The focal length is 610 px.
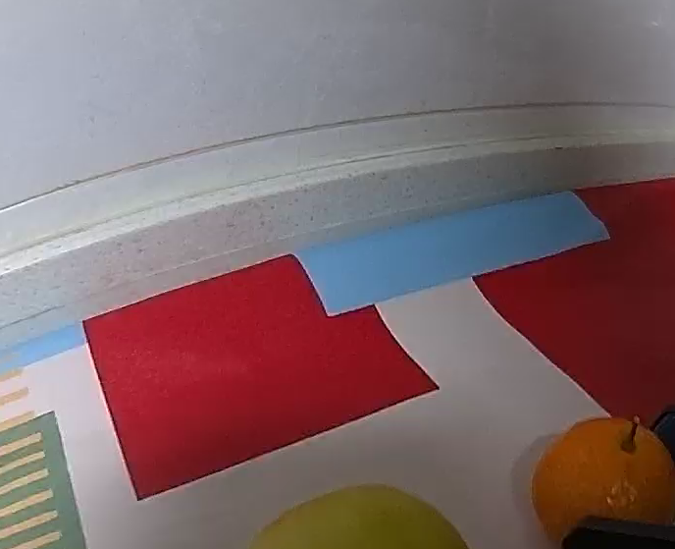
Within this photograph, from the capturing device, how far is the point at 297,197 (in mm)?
247

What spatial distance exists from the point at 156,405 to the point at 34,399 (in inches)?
1.83

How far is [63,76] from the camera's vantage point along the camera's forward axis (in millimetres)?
196

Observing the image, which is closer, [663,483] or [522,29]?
[663,483]

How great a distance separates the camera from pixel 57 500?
15.8cm

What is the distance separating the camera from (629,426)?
0.136m

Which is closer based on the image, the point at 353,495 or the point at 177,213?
the point at 353,495

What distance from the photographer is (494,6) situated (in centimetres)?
26.5

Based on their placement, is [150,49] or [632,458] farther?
[150,49]

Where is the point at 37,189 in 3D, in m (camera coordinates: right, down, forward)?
(-0.112, -0.038, 0.209)

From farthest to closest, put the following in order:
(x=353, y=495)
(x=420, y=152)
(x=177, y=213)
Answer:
(x=420, y=152) → (x=177, y=213) → (x=353, y=495)

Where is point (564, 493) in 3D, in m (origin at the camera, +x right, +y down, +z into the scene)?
(0.056, 0.051, 0.133)

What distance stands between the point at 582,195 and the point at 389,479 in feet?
0.671

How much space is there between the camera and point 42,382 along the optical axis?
19.4 cm

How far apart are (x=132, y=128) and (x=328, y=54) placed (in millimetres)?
84

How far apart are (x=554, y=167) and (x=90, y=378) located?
246 mm

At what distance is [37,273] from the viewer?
0.207 m

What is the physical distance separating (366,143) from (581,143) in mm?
129

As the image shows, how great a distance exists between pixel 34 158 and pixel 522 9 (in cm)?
22.8

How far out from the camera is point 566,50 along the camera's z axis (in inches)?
11.68

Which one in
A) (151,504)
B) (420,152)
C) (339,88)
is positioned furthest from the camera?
(420,152)

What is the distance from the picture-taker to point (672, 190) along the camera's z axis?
32.8 centimetres

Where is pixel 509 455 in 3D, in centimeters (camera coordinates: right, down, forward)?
(5.4, 5.4, 17.5)
